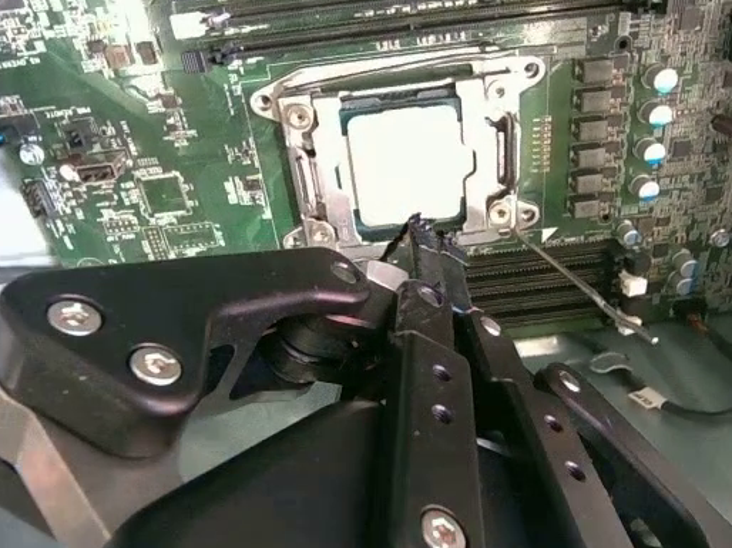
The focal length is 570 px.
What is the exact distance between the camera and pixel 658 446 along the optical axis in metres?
0.202

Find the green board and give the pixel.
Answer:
(145, 191)

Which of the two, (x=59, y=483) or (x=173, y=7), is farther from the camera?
(x=173, y=7)

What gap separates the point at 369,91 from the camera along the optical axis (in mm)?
193

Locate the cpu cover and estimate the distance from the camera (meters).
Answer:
[400, 81], 0.195 meters

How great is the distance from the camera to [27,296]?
7.0 cm

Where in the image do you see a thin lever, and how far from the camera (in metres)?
(580, 285), 0.236 metres

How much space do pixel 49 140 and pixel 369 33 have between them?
121 mm

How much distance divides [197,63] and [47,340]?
0.133m

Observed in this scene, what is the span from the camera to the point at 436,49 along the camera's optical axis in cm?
19.1

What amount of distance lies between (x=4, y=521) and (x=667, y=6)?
0.287 m

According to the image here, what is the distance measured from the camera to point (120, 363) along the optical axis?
0.068 m

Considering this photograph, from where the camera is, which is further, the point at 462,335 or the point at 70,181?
the point at 70,181

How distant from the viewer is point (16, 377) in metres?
0.067

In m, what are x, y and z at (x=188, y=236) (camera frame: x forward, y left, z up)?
(0.228, 0.070, 0.015)

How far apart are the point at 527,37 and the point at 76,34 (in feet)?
0.491

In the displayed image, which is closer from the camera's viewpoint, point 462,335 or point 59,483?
point 59,483

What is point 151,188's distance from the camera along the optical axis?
0.712 feet

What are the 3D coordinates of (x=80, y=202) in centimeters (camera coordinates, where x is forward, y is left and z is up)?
(22.0, 10.9, 2.7)

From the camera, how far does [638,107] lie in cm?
20.3
